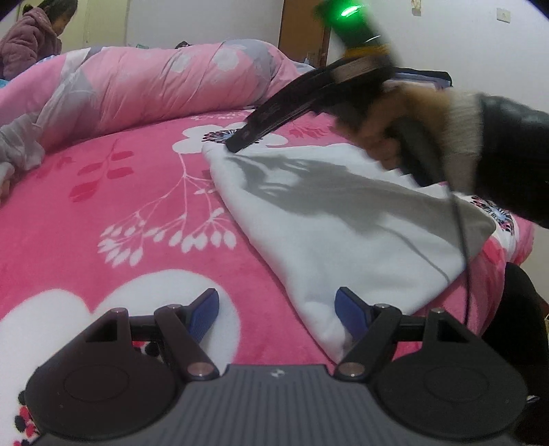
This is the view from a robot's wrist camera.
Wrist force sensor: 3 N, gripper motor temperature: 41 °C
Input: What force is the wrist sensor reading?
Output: The wrist force sensor reads 3 N.
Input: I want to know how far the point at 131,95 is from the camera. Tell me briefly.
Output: Around 48.9 centimeters.
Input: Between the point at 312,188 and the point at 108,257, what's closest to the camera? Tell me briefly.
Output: The point at 108,257 is closer to the camera.
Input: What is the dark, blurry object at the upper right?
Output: A robot arm with a gripper
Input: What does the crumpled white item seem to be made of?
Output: It seems to be made of soft fabric.
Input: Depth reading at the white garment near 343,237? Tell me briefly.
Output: 18.7 centimeters.
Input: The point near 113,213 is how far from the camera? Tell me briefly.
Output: Depth: 24.0 centimeters.
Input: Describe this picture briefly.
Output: A crumpled white cloth lies on a pink patterned bed, with a black gripper at the bottom edge and a blurry dark robot arm reaching in from the right.
